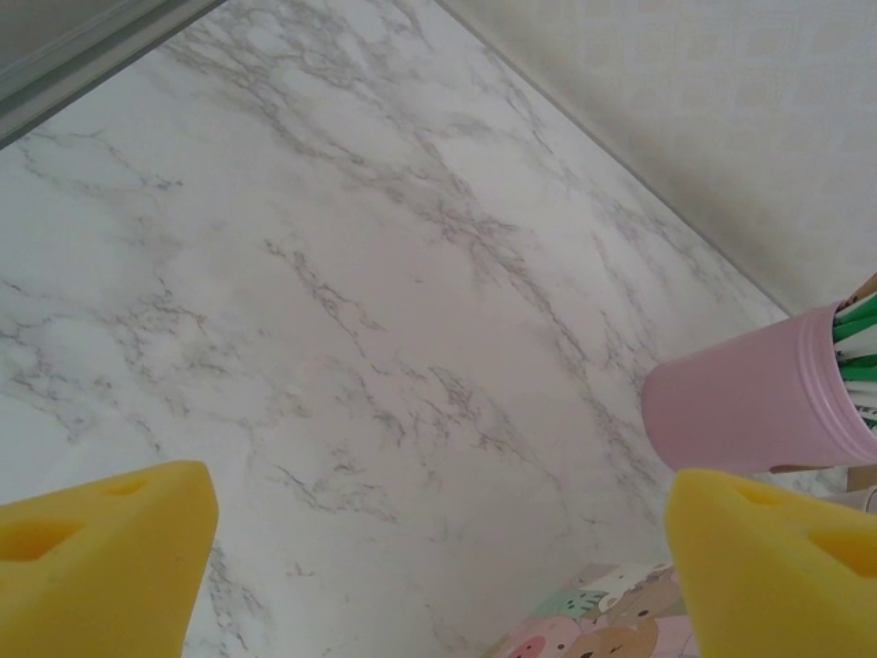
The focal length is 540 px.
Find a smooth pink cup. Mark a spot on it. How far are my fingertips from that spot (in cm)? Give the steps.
Where the fingertips would meet: at (442, 495), depth ≈ 9.5 cm
Smooth pink cup: at (757, 403), depth ≈ 37.3 cm
Ahead = object depth - fingertip depth = 37.3 - 9.5 = 27.8 cm
Right of the fingertips ≈ 22.5 cm
Down from the fingertips ≈ 2.4 cm
Straight-line distance = √(ahead² + right² + down²) = √(27.8² + 22.5² + 2.4²) = 35.8 cm
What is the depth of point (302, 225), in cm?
37.1
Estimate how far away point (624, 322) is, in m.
0.49
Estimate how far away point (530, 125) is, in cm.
52.0
